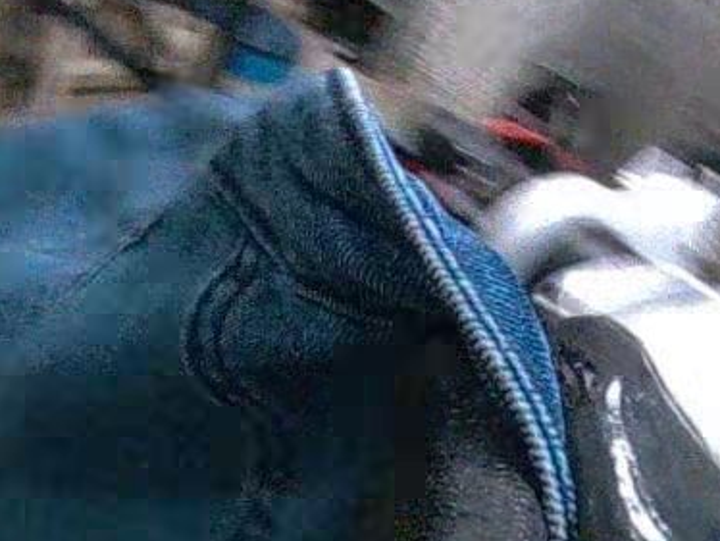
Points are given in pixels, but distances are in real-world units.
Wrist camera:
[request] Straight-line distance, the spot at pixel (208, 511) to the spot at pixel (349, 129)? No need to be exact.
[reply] Roughly 2 in in a straight line.
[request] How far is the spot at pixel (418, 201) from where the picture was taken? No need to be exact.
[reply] The spot at pixel (418, 201) sits about 3 in away.
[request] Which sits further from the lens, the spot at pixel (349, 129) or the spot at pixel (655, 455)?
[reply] Probably the spot at pixel (349, 129).
